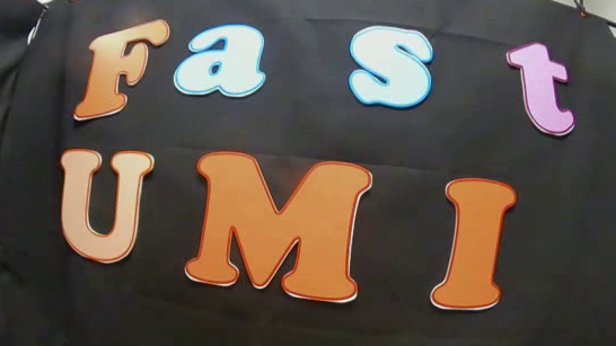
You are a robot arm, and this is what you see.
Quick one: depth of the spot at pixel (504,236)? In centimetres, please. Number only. 66
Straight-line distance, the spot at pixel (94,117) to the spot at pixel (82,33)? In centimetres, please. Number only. 36
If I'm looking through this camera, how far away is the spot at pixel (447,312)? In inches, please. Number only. 25
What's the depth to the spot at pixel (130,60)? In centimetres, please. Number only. 81
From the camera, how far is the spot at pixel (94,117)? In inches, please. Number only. 31
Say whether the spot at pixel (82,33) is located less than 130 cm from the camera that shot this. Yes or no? yes
